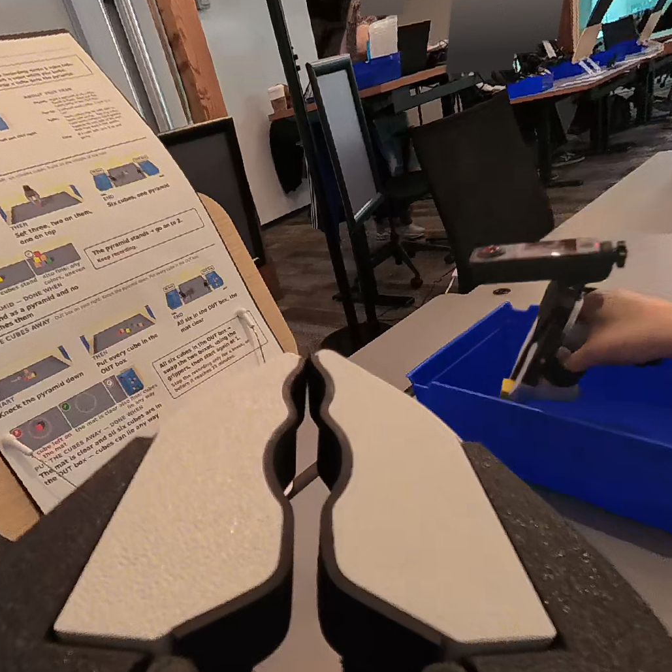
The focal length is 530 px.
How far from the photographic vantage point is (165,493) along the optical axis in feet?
0.264

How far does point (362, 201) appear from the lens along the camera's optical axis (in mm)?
1174

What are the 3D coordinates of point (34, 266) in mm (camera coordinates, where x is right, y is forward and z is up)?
(-261, 452, 58)

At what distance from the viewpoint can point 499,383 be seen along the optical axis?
708 mm

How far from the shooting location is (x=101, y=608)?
0.062 metres

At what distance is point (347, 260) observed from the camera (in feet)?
12.825

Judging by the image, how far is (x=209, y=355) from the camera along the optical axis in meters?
0.531

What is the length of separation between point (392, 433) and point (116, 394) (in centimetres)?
42.5

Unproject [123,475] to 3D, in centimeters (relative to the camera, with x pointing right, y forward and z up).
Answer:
(-3.5, 8.4, -2.4)

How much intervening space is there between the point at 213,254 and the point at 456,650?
53.7cm

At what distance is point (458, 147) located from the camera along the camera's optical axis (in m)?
1.438

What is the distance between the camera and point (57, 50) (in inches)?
22.44

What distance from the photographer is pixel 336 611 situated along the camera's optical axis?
6.8 cm

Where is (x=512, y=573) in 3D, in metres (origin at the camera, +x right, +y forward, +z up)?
(0.024, 0.070, -0.033)
